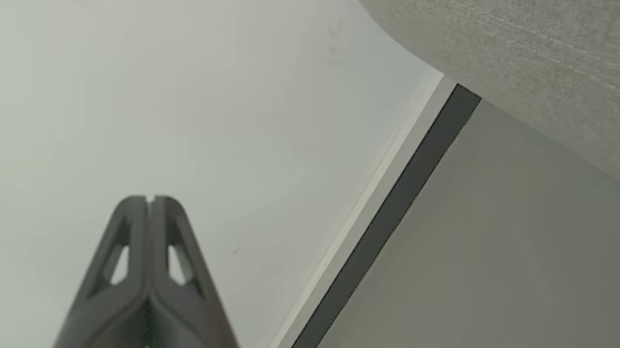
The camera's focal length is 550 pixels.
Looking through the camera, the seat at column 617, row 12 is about 21.8 cm away.
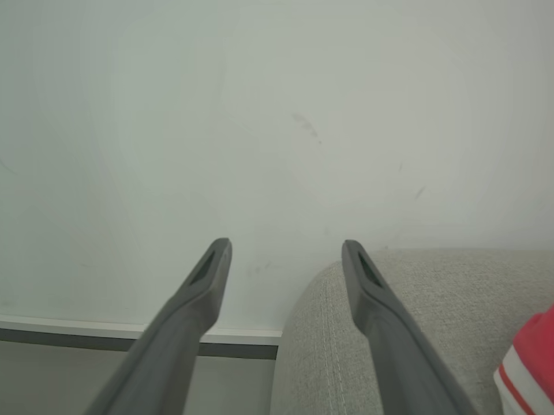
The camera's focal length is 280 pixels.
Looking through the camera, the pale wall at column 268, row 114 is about 34.5 cm away.
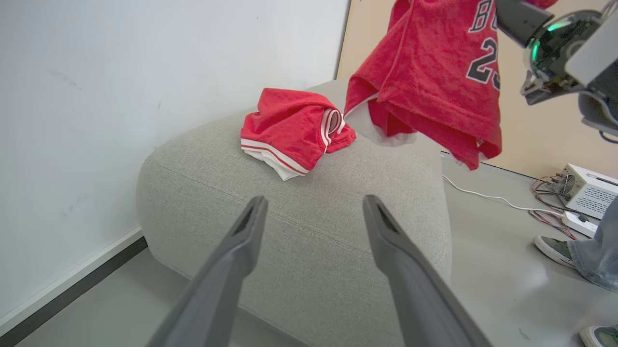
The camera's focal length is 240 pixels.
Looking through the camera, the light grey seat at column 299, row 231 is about 32.2 cm away.
